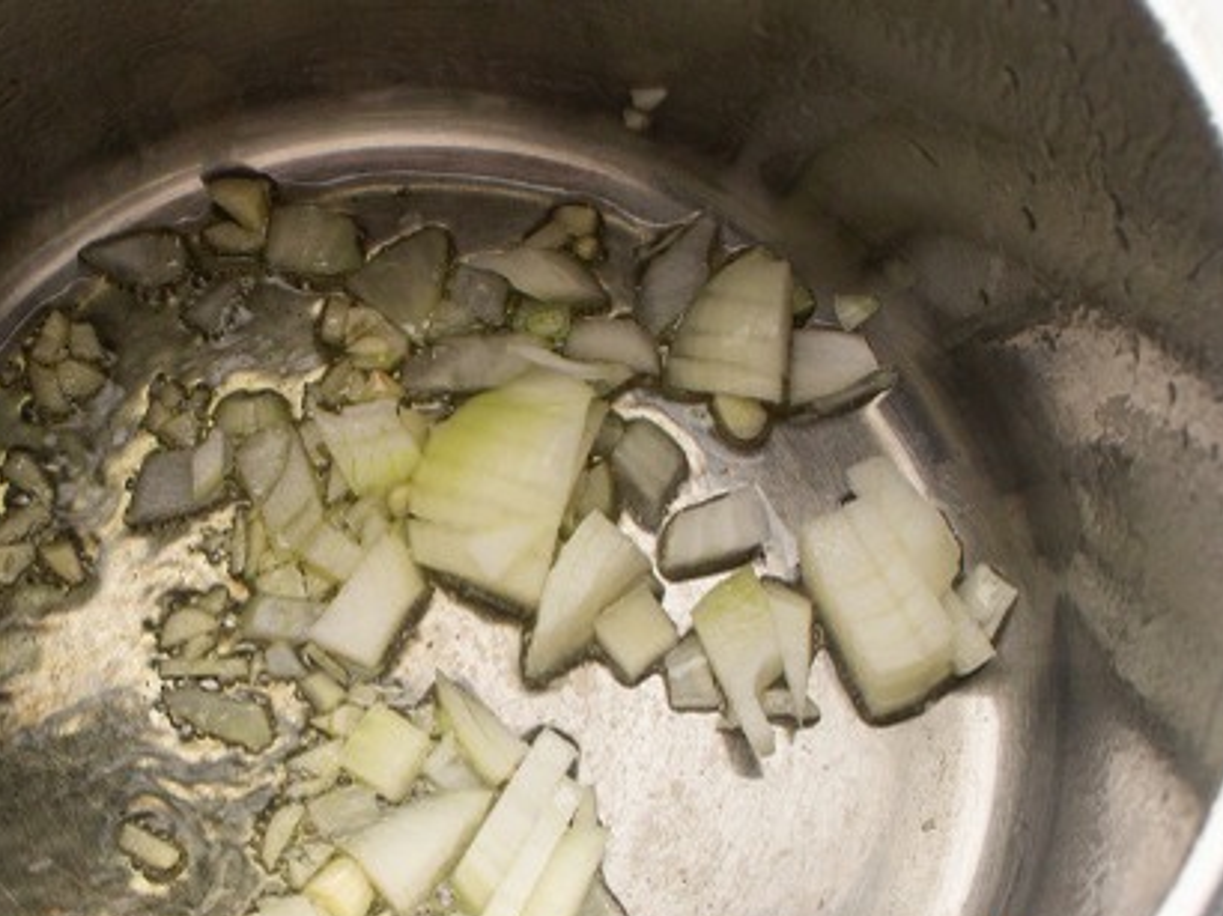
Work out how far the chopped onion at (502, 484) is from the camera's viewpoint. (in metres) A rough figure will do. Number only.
0.30
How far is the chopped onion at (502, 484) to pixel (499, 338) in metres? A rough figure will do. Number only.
0.02
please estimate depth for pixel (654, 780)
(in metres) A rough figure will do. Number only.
0.30
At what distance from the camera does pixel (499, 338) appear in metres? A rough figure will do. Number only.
0.31
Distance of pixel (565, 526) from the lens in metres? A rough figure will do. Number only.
0.30
